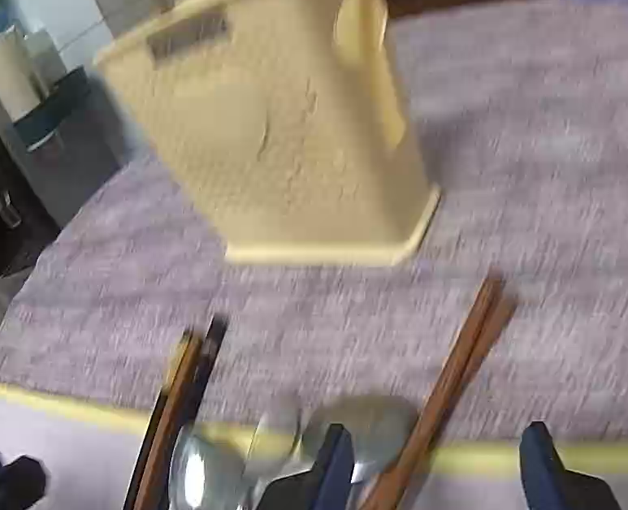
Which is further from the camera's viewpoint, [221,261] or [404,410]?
[221,261]

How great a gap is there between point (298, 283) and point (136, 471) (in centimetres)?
13.3

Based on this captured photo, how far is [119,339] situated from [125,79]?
16.7 centimetres

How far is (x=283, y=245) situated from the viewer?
289 mm

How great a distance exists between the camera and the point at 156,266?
0.36 meters

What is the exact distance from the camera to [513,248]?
226 millimetres

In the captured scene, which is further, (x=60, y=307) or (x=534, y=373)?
(x=60, y=307)

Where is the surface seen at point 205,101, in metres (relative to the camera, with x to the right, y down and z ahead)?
(-0.053, -0.072, 0.225)

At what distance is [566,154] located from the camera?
26.0cm

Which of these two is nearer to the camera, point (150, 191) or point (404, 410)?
point (404, 410)

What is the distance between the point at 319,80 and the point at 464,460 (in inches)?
6.10

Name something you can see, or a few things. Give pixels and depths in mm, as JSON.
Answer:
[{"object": "spoons", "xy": [233, 463], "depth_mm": 196}, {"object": "holder", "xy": [290, 110], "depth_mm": 210}]

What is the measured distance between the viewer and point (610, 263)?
0.19 metres

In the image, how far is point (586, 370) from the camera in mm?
164

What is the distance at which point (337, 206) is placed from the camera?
0.807ft

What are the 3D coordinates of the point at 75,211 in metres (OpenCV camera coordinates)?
(-0.517, -0.102, 0.982)

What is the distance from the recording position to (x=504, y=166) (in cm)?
27.6

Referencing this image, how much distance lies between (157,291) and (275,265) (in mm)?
98
